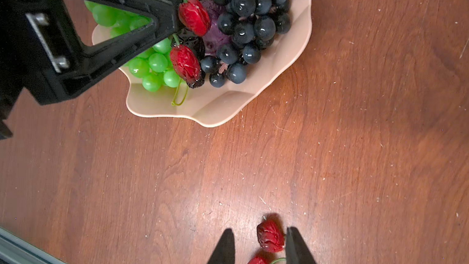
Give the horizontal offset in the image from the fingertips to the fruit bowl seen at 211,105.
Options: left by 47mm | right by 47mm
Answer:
left by 47mm
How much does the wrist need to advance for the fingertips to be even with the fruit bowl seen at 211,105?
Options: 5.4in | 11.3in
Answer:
5.4in
